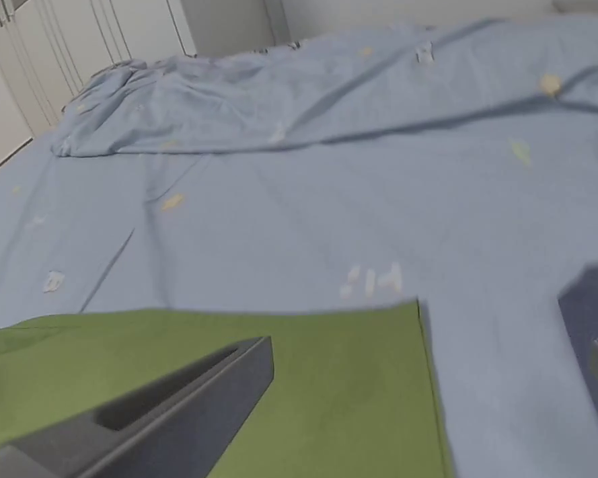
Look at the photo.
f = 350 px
Between the surface at column 241, row 4 and the surface at column 255, row 82, the one closer to the camera is the surface at column 255, row 82.
The real-world distance between the surface at column 128, row 64 and the surface at column 577, row 111 is approximately 114.9 centimetres.
From the surface at column 544, row 447 to the surface at column 412, row 332 it is 11.1 centimetres.
Of the surface at column 323, row 58 and the surface at column 412, row 332, the one in front from the camera's view is the surface at column 412, row 332.
Comparing the surface at column 544, row 447 and the surface at column 577, row 111, the more distant object is the surface at column 577, row 111.
The surface at column 128, row 64 has a depth from the camera of 97.6 centimetres.
